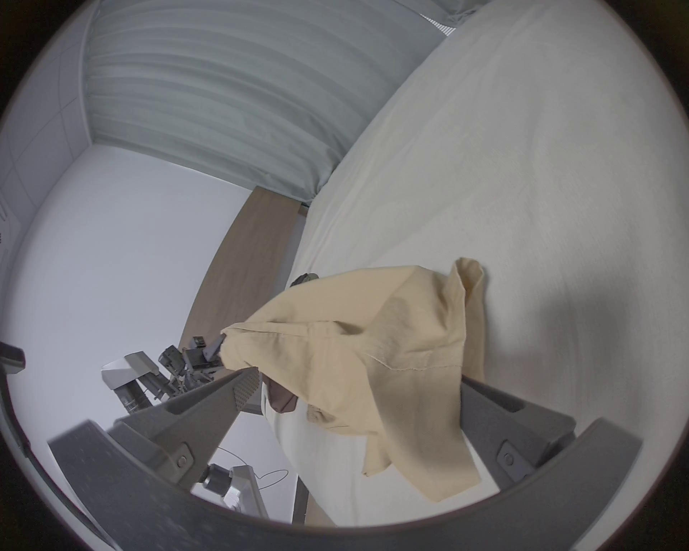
Query: Work out how far the spot at (x=282, y=211) is from the camera's viewpoint.
Result: Around 133.5 cm.
Query: Tell me which of the spot at (x=253, y=326) and the spot at (x=492, y=361) sits nearer to the lens.
Result: The spot at (x=492, y=361).
Query: which one closer to camera, the spot at (x=297, y=372) or the spot at (x=297, y=429)?
Result: The spot at (x=297, y=372).
Query: ok so the spot at (x=262, y=223) and the spot at (x=374, y=189), which one is further away from the camera in this shot
Result: The spot at (x=262, y=223).
Query: How far is the spot at (x=282, y=211) located from the spot at (x=297, y=429)?
Result: Around 134.6 cm.
Query: Can you measure the spot at (x=253, y=326) to the spot at (x=492, y=361)?
Result: Around 32.6 cm.
